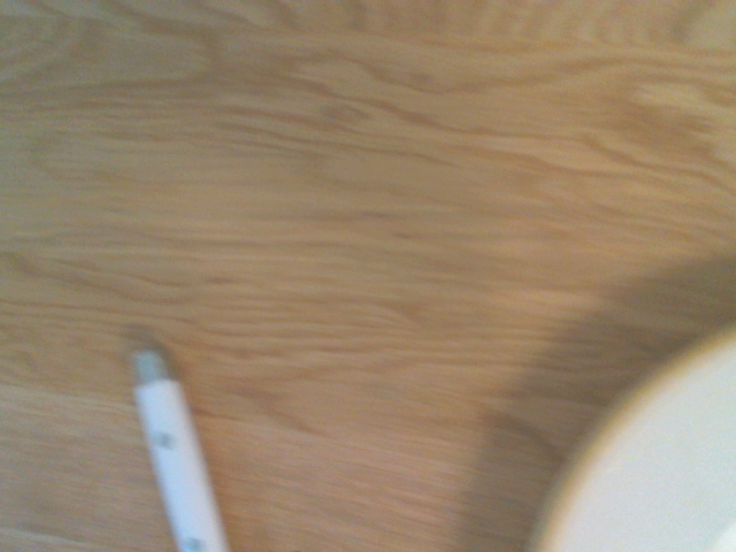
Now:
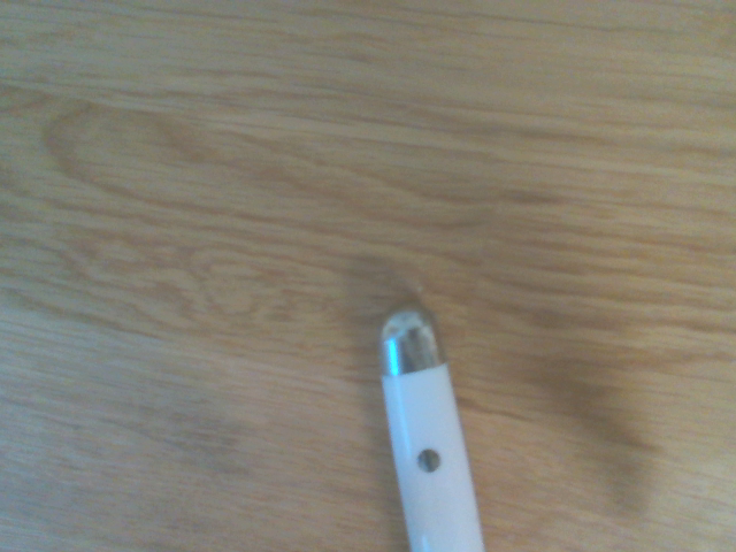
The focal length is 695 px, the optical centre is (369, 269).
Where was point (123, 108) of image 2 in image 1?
out of view
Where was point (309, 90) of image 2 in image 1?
[95, 228]
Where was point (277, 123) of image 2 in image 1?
[77, 248]
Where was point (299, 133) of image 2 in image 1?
[88, 252]
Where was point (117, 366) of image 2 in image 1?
out of view
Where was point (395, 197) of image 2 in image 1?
[141, 284]
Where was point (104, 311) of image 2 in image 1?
out of view
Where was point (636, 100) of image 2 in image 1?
[275, 218]
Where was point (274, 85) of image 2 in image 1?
[76, 227]
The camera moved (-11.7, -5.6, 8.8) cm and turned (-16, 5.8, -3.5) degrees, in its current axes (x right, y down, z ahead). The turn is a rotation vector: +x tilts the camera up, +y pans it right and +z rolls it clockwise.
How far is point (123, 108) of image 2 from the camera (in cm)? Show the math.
Same point in image 1: out of view, so can't triangulate
Depth by eye: about 16.1 cm
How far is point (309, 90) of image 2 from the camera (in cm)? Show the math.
Same point in image 1: (95, 228)
Lens distortion: small
Without the rotation = (95, 228) rotated by (16, -5.8, 3.5) degrees = (-1, -4)
Shift in x = -1 - 309 = -310 px
Pixels from centre = -1 - 369 = -370 px
Depth = (focal length * move right - pixels from centre * move ahead) / shift = (695 * (-11.7) - (-370) * 8.8) / (-310) = (-8131.5 - (-3256)) / (-310) = -4875.5 / (-310) = 15.7 cm
